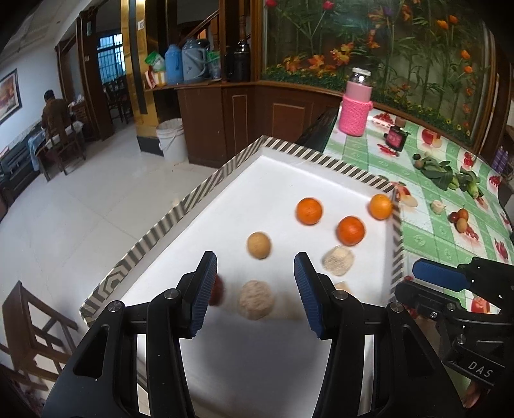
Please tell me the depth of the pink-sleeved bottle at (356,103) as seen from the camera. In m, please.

0.393 m

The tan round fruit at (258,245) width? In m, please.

0.024 m

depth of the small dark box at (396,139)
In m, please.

0.407 m

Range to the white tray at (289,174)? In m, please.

0.288 m

